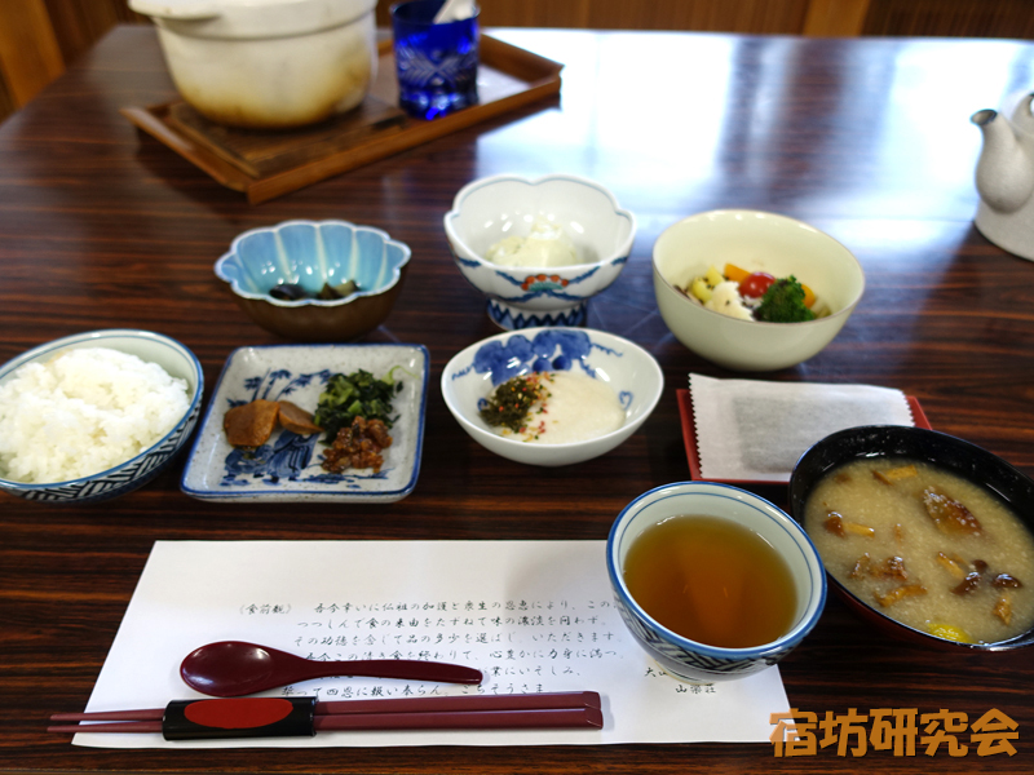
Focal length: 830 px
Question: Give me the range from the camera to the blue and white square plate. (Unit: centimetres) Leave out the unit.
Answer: 43.8

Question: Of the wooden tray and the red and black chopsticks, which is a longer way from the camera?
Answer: wooden tray

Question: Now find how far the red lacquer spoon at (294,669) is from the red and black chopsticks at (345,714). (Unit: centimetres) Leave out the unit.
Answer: 3.1

